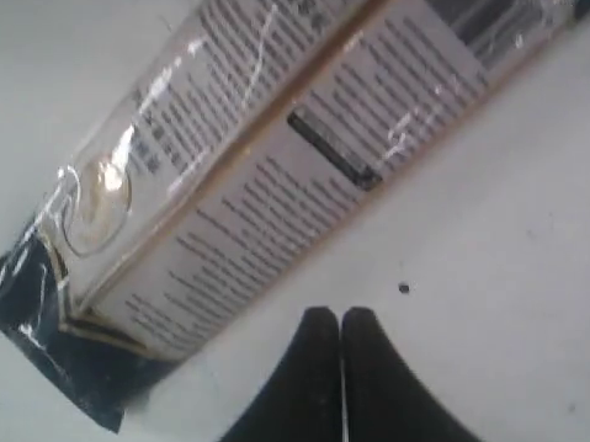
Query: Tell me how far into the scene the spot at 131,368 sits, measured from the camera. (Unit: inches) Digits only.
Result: 10.8
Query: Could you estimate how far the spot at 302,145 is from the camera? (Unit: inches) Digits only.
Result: 8.3
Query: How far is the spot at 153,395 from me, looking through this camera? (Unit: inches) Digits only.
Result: 11.6
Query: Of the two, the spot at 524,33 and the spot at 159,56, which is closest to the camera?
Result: spot at 524,33
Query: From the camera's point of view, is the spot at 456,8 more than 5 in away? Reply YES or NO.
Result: YES
